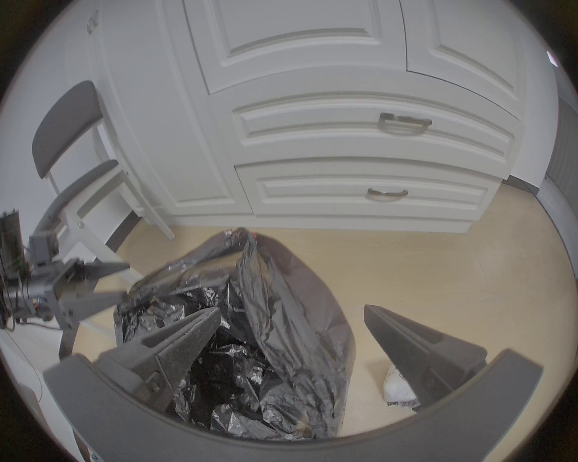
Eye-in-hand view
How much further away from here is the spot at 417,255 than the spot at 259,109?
13.3 centimeters
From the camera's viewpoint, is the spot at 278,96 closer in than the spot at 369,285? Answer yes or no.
yes
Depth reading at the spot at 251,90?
23.5 centimeters
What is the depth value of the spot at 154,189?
51.2 centimeters
